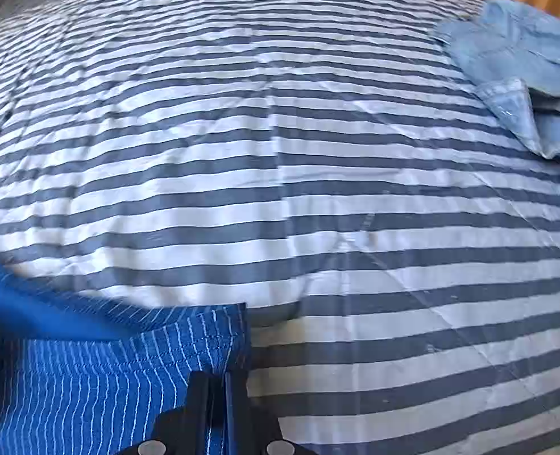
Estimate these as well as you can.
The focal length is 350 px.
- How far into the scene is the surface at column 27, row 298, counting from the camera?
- Around 0.129 m.
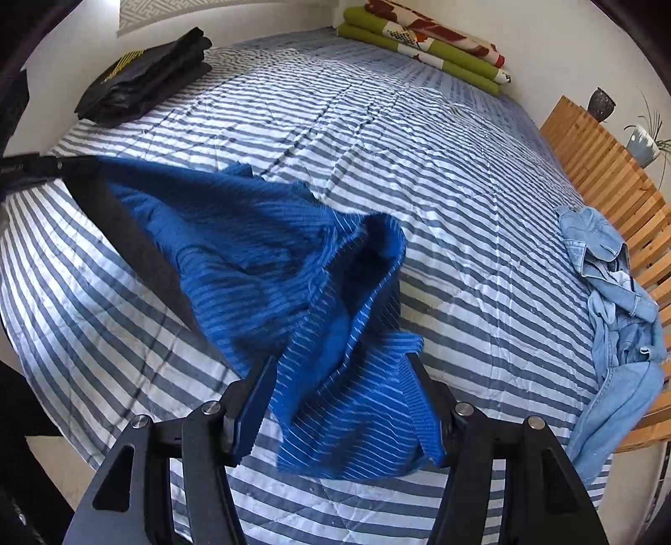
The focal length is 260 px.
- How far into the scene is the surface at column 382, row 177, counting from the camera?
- Around 0.268 m.
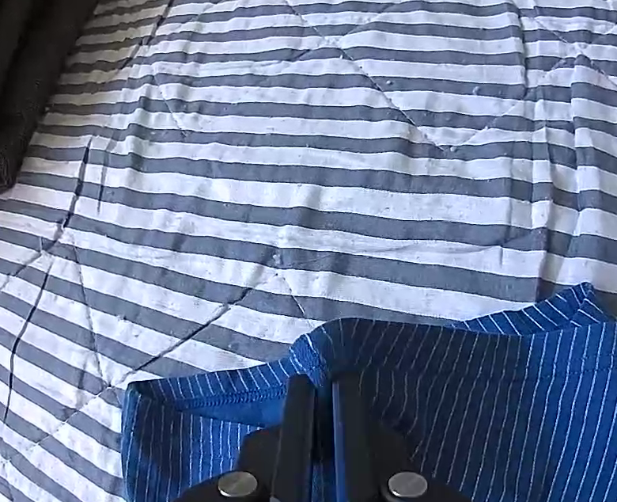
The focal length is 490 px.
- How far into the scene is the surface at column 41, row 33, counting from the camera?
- Around 0.296 m.
